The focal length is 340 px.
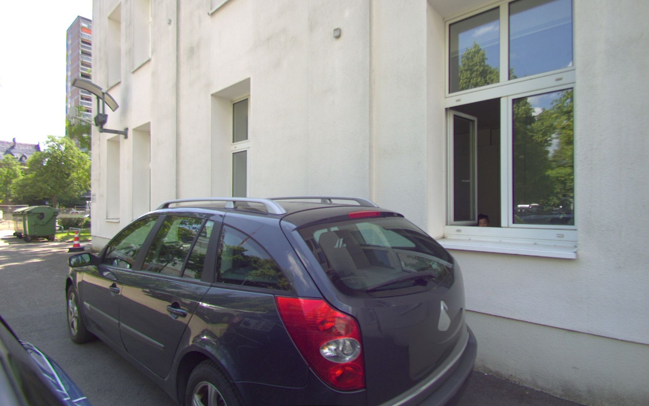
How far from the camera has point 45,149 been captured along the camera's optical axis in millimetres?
52502

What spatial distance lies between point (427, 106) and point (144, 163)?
7.66 metres

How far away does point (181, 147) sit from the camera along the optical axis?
6.58 metres

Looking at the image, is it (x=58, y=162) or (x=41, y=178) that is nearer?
(x=41, y=178)

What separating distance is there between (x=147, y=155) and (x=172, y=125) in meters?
2.42

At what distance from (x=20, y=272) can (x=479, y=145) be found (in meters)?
9.04

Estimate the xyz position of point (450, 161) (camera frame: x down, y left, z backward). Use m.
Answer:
(-0.40, -1.35, -3.46)

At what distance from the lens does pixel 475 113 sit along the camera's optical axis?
12.3 ft

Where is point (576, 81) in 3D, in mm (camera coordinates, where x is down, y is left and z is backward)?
(-980, -2157, -2833)

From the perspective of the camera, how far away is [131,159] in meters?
8.48

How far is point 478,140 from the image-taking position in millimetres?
3776

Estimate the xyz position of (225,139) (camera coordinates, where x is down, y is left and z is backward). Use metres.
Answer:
(-1.09, 1.68, -6.03)

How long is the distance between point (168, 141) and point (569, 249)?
6690mm

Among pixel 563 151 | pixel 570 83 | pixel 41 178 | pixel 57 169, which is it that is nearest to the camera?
pixel 570 83

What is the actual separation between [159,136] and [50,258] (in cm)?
528

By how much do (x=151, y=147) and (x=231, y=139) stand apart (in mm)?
3712

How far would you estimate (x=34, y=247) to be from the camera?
38.8ft

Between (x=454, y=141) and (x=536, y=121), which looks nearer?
(x=454, y=141)

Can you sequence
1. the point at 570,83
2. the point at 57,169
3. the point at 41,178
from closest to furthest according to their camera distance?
1. the point at 570,83
2. the point at 41,178
3. the point at 57,169

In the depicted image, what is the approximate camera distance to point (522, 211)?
3.03 meters

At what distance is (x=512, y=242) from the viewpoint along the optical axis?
304cm

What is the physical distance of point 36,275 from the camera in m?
6.95
